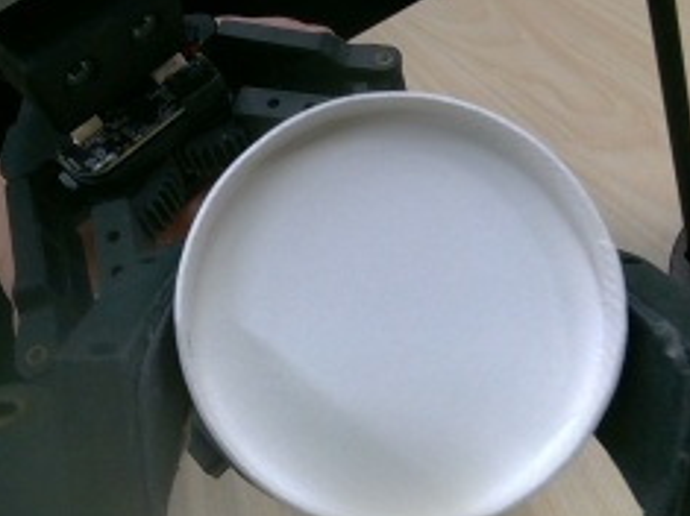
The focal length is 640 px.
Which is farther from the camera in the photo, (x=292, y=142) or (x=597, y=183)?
(x=597, y=183)

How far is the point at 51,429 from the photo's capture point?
6.2 cm

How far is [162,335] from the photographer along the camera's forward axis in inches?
3.03

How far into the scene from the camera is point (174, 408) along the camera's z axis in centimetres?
7.9

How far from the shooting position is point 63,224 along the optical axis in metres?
0.160

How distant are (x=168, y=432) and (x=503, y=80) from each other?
31.8 centimetres

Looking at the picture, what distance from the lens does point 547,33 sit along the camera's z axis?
1.187 ft

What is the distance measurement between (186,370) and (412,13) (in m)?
0.422

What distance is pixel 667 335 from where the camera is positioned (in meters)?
0.077

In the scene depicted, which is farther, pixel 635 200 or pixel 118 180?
pixel 635 200

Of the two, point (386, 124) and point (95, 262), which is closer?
point (386, 124)

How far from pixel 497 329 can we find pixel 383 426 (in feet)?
0.060

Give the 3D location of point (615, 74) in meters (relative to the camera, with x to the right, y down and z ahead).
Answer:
(0.133, -0.090, 0.315)

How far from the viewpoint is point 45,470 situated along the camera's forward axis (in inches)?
2.24

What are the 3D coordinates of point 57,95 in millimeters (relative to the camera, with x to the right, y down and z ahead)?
(-69, -39, 149)

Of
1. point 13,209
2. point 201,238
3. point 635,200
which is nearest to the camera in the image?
point 201,238

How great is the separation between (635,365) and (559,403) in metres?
0.013

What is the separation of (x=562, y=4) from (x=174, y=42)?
0.940ft

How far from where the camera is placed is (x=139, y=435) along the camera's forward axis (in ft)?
0.227

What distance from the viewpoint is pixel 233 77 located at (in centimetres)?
18.1

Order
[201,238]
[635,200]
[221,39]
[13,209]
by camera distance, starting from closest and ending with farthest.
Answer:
[201,238] < [13,209] < [221,39] < [635,200]

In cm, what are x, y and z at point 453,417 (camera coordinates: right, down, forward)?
(1.3, 1.9, 7.7)

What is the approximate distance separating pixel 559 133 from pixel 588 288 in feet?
0.801
